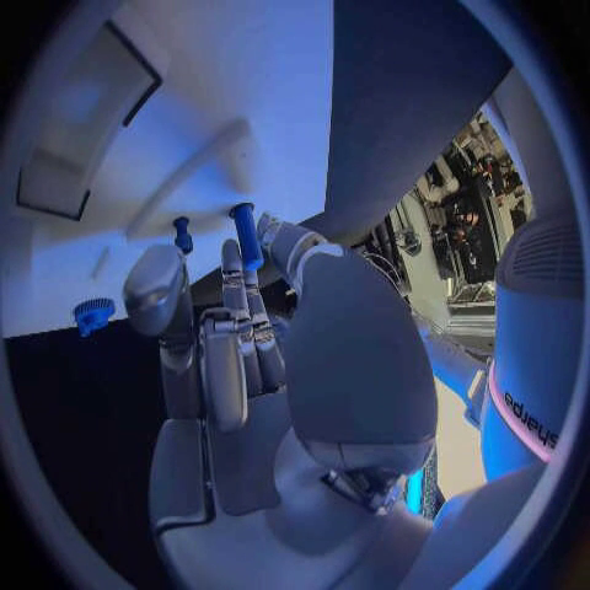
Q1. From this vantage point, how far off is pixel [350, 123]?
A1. 9.4 centimetres

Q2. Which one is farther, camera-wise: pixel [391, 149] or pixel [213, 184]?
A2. pixel [391, 149]

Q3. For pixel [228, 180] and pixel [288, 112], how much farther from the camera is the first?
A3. 2.3 centimetres

